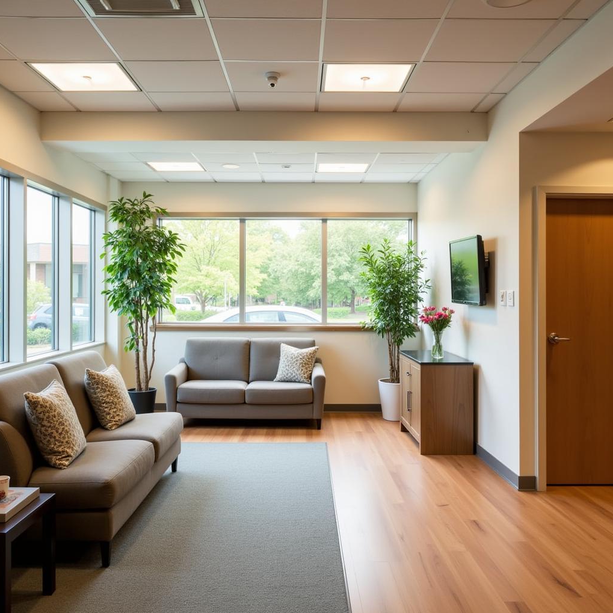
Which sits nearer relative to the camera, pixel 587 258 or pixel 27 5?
pixel 27 5

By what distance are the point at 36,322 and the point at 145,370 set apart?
1.17 m

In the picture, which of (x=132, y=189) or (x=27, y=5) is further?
(x=132, y=189)

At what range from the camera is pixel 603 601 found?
6.82 feet

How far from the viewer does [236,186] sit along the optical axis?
584 centimetres

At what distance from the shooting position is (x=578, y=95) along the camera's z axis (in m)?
2.69

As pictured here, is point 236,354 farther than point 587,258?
Yes

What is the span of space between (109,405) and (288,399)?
2.05 metres

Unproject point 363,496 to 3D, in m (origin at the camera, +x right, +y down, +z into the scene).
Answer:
(0.36, 1.21, 3.23)

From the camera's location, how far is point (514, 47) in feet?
9.23

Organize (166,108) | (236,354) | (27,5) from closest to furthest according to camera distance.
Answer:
(27,5) → (166,108) → (236,354)

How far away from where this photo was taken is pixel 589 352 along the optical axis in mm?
3401

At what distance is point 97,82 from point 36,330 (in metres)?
2.03

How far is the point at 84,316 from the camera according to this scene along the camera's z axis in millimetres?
5128

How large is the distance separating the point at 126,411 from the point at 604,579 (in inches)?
110

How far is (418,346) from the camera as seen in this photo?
5.86m

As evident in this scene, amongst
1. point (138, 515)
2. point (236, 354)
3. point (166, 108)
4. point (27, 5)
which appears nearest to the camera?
point (27, 5)

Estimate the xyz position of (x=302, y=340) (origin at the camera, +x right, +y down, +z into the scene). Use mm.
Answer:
(-47, 381, 5621)

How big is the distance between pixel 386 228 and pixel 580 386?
3.09m

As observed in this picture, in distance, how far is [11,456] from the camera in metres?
2.27

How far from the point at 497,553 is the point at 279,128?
3123 mm

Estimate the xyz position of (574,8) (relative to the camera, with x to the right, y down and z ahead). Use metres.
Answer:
(1.28, -1.42, 2.41)

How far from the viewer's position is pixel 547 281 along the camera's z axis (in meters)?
3.40
